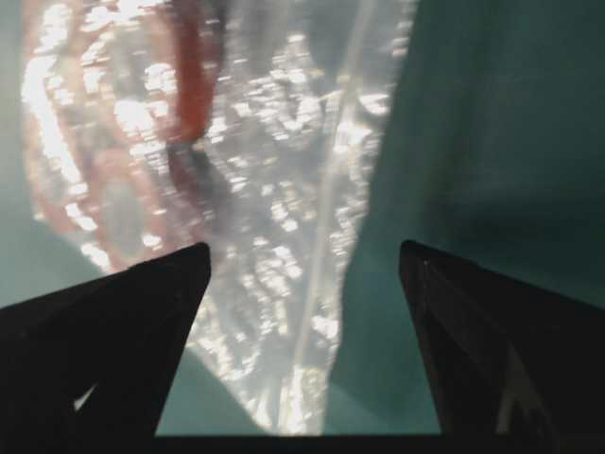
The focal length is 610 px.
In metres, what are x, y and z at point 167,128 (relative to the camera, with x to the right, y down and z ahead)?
(-0.047, -0.039, 0.220)

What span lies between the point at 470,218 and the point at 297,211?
0.064 metres

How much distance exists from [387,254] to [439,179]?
0.095 feet

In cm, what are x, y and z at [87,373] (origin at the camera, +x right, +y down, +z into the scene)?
(-3.4, 2.2, 9.9)

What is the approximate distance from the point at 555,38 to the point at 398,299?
8.1cm

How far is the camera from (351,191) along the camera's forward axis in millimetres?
184

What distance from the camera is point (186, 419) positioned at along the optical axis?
10.98 inches

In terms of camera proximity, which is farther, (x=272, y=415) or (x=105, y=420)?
(x=272, y=415)

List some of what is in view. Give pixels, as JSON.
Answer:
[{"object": "clear zip bag", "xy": [275, 218]}]

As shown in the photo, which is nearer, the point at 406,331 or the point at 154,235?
the point at 406,331

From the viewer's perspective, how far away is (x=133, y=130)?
0.231m

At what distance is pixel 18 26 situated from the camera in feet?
1.044

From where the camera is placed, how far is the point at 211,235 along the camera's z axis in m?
0.238

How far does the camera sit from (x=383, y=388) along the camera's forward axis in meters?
0.189

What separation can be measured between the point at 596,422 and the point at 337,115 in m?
0.124

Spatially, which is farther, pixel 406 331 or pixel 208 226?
pixel 208 226

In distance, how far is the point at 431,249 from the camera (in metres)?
0.141

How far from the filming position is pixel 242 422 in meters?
0.248
